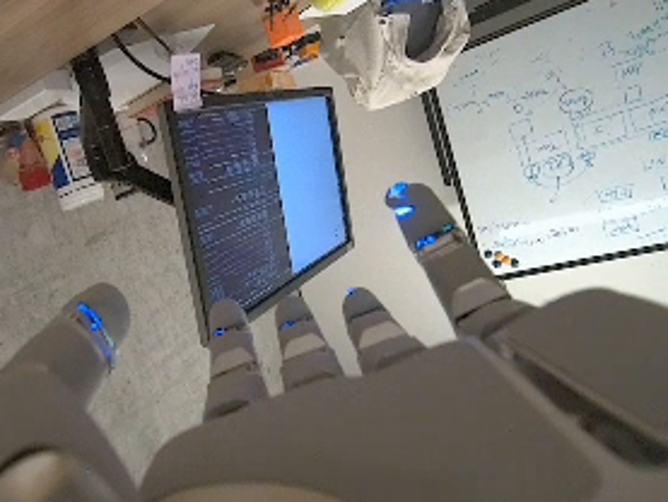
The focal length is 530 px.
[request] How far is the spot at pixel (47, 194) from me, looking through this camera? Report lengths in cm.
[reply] About 122.2 cm
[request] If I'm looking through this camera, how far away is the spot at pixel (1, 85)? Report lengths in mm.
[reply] About 678 mm
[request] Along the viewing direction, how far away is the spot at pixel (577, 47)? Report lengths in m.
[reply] About 1.843 m
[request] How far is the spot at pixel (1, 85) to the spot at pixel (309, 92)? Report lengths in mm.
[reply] About 643 mm
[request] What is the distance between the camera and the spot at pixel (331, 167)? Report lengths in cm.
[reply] About 123.3 cm
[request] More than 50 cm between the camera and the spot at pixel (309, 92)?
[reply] Yes
